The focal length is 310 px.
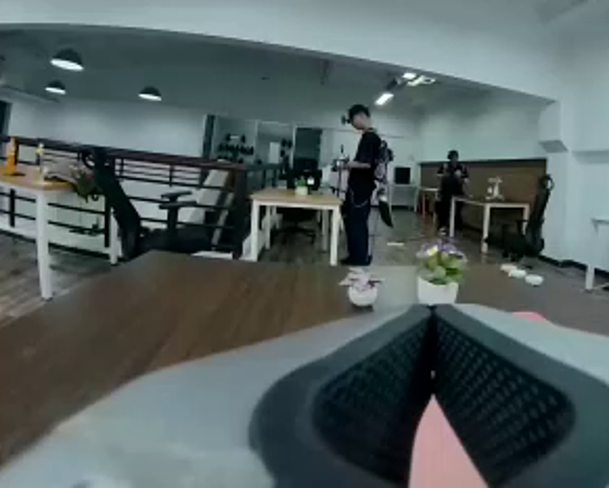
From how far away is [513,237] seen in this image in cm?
261.4

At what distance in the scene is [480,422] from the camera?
0.283 ft

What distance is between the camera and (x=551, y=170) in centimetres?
283.9

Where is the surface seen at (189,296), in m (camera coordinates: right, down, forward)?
(-0.247, 0.116, 0.730)

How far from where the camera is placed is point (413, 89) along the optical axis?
15.457 feet

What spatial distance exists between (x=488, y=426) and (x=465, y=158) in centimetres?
561.6

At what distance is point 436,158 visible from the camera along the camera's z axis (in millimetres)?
4895

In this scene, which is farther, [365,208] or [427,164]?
[427,164]

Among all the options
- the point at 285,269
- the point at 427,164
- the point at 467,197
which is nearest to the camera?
the point at 285,269

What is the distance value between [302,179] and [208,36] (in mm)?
1595

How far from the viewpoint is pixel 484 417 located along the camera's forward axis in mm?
84

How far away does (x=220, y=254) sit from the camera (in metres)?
3.040

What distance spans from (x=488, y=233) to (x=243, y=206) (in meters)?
3.090

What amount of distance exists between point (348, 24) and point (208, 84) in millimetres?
3043

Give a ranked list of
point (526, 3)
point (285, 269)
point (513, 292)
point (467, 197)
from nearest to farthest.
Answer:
1. point (513, 292)
2. point (285, 269)
3. point (526, 3)
4. point (467, 197)

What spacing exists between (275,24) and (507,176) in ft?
11.762

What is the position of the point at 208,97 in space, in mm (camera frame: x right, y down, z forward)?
(-1636, -2188, 4798)

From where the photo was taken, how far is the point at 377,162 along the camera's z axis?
105.30 inches

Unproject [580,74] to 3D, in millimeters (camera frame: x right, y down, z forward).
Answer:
(2900, -1693, 2138)

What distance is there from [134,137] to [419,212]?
5002 millimetres

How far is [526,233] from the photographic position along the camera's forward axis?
2509mm

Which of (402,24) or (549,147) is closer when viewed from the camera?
(402,24)

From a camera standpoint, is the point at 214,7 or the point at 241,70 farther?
the point at 241,70
